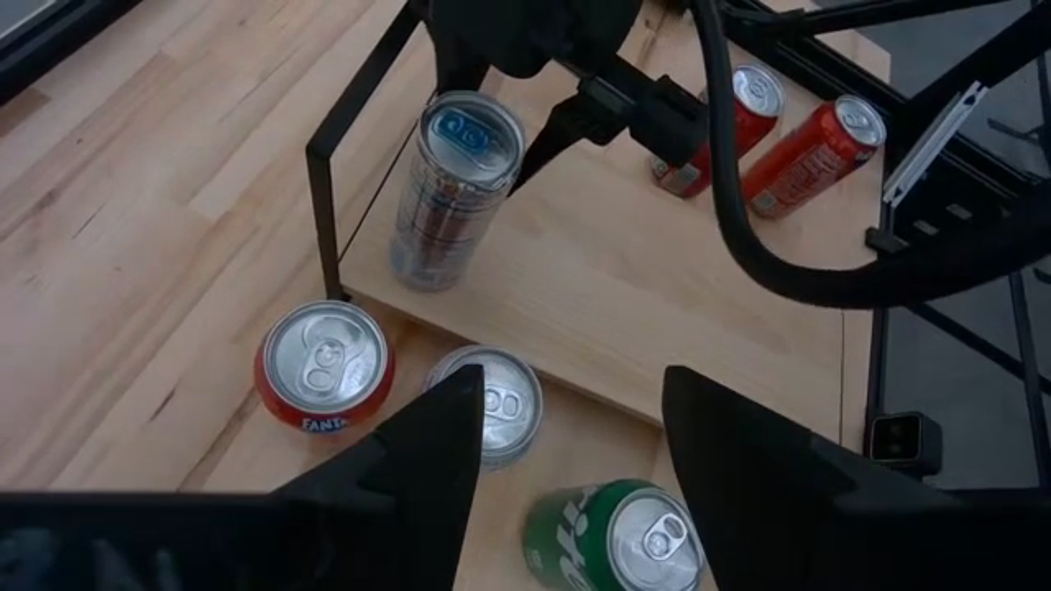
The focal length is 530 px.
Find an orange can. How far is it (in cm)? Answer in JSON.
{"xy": [322, 365], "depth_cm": 24.6}
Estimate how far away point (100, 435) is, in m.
0.307
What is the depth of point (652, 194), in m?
0.457
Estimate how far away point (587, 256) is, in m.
0.411
